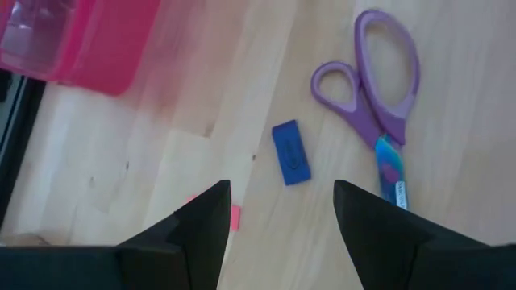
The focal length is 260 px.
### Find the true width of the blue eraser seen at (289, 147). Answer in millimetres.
21 millimetres

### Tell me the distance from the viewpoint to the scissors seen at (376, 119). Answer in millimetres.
183 millimetres

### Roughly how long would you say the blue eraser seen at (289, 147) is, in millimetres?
47 millimetres

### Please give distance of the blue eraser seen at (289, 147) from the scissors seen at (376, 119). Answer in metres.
0.066 metres

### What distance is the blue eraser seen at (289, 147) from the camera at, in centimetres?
20.3 centimetres

